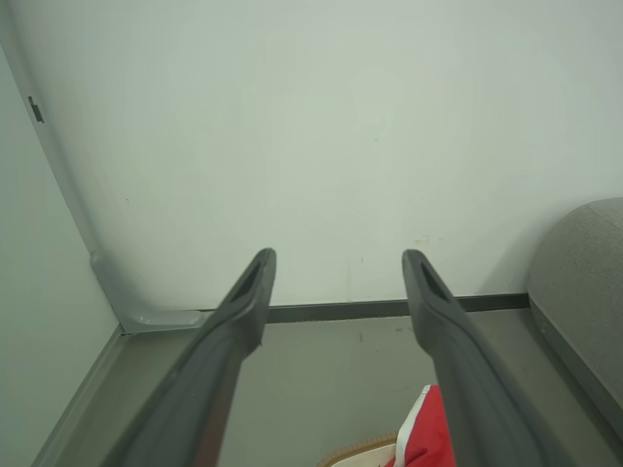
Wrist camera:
Tell me if pixel (143, 111) is beyond 50 inches from the camera. Write 1 for yes and 0 for no. -> 0
Give the 3D distance separating pixel (520, 253) and pixel (175, 131). A rough figure will do. Tell me briefly. -> Looks like 29 inches.
Okay, pixel (324, 296) versus pixel (544, 35): which one's closer to the camera? Tell me briefly. -> Pixel (544, 35) sits closer.
Between pixel (31, 58) and pixel (432, 76), how far is it? A rough figure will do. Tell me briefly. -> Best guess: 24 inches.
Measure pixel (143, 111) to pixel (544, 35), straight line. A rough figure will do. Tell me briefly. -> 26 inches or so.
